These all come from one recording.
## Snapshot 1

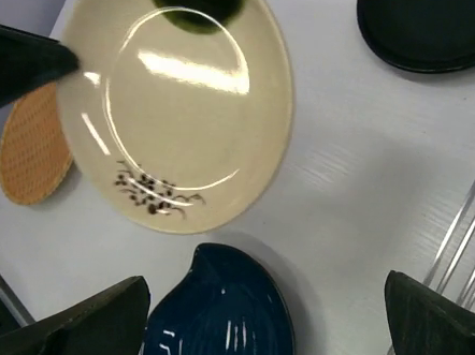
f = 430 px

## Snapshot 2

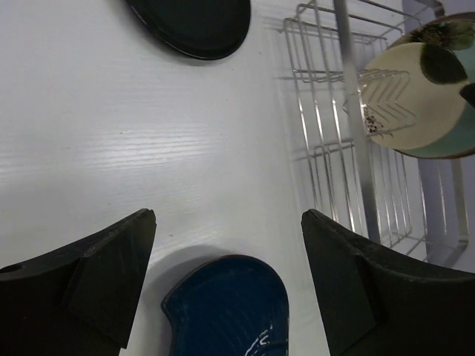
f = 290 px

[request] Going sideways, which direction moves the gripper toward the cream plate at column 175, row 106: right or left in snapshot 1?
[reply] left
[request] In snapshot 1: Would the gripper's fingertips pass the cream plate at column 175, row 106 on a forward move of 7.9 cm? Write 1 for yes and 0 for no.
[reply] 0
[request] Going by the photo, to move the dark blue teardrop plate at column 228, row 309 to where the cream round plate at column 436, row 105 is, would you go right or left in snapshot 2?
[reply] right
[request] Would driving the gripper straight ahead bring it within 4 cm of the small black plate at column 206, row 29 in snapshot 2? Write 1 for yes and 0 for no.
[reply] 1
